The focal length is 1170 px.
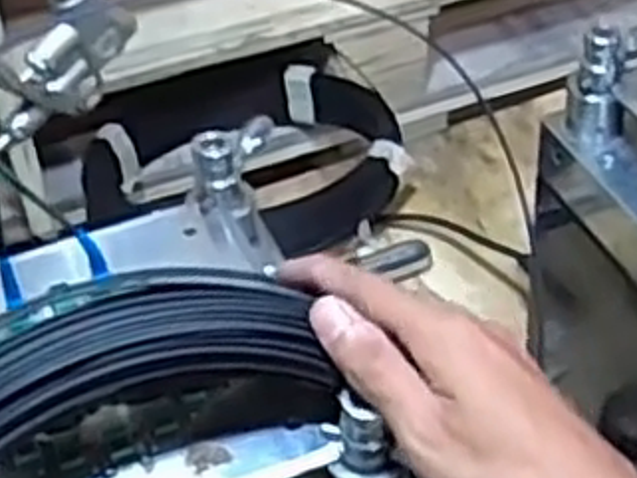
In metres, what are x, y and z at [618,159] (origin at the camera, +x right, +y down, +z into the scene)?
(0.167, -0.045, 0.641)

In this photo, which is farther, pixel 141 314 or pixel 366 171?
pixel 366 171

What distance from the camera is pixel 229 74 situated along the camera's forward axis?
1.060m

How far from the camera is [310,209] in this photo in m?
0.929

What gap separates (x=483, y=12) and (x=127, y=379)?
933mm

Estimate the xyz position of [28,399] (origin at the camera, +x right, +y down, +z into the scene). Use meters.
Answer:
(-0.103, 0.058, 0.440)

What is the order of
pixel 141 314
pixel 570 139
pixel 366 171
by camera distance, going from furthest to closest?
pixel 366 171 → pixel 570 139 → pixel 141 314

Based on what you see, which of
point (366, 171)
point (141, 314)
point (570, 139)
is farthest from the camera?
point (366, 171)

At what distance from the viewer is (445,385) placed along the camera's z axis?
1.377ft

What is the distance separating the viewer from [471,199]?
39.18 inches

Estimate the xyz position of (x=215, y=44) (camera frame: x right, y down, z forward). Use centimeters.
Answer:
(-8.6, -16.5, 102.0)

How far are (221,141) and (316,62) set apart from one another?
508 mm

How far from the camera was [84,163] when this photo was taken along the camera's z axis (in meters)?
1.012

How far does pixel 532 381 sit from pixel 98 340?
0.161 meters

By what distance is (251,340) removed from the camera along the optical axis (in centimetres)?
45.4

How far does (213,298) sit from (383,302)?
6.5cm

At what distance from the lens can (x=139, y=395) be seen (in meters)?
0.498

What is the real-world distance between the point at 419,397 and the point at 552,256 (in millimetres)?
440

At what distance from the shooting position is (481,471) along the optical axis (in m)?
0.404

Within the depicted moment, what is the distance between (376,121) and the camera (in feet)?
3.301

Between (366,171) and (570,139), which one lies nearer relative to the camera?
(570,139)

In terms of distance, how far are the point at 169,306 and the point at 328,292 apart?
60 millimetres
